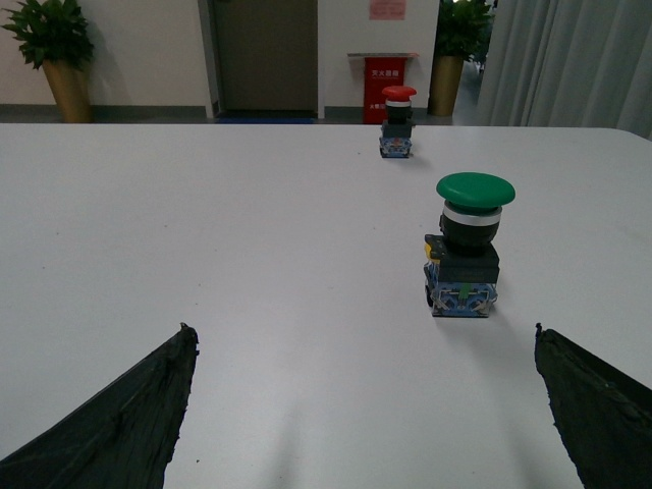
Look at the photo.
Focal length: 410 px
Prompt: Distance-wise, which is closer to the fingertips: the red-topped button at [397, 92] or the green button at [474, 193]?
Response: That's the green button.

